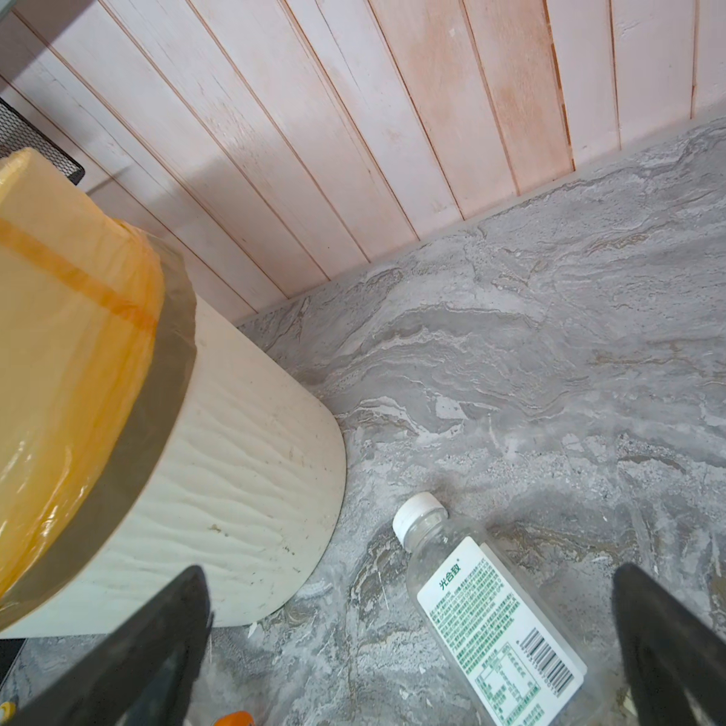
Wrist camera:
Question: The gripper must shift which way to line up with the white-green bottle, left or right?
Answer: It's right for the white-green bottle.

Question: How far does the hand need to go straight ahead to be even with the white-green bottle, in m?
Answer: That'd be 0.078 meters.

